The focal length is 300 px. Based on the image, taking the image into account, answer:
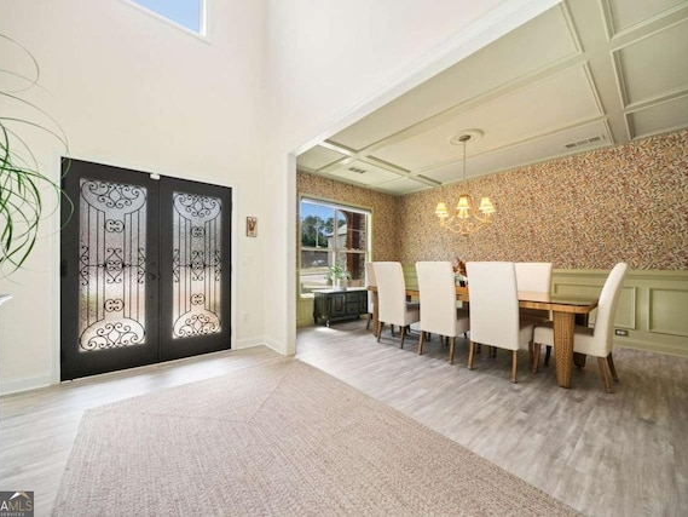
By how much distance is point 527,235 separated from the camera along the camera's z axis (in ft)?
15.6

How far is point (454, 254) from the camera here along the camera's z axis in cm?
575

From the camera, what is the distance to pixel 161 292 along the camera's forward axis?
3.15 meters

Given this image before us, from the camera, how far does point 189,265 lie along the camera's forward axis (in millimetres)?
3323

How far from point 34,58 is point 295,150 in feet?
7.62

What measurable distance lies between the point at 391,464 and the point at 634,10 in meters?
3.30

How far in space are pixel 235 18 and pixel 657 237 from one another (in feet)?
19.3

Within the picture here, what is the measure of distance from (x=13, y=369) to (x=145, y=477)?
1.95 m

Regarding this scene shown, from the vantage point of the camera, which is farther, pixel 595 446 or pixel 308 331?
pixel 308 331

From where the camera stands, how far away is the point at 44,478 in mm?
1533

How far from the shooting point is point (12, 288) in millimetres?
2466

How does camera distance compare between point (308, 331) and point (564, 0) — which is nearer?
point (564, 0)

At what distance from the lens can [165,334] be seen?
315cm

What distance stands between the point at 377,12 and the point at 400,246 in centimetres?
469

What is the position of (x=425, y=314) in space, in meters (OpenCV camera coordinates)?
(0.92, 0.64, 3.44)

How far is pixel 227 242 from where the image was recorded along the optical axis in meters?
3.61

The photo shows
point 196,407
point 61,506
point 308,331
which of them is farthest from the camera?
point 308,331

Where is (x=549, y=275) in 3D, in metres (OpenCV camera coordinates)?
(2.35, 0.19, 3.43)

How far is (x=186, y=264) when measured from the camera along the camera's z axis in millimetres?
3307

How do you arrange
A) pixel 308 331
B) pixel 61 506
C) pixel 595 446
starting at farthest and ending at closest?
pixel 308 331
pixel 595 446
pixel 61 506

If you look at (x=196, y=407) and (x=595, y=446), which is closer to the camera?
(x=595, y=446)

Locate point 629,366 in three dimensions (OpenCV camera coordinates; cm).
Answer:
(296, 112, 312)

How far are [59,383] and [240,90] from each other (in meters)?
3.59
